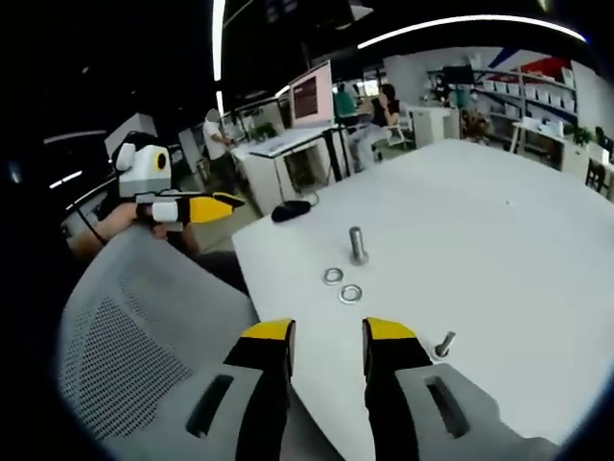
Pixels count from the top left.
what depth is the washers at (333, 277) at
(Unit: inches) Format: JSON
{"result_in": 13.3}
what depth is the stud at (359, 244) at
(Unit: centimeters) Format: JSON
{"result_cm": 32.4}
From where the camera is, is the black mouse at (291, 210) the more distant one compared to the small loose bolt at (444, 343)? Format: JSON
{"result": true}
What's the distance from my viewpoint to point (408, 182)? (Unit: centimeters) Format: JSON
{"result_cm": 55.5}
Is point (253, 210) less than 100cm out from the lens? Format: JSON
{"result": false}
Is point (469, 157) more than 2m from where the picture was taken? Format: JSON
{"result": false}
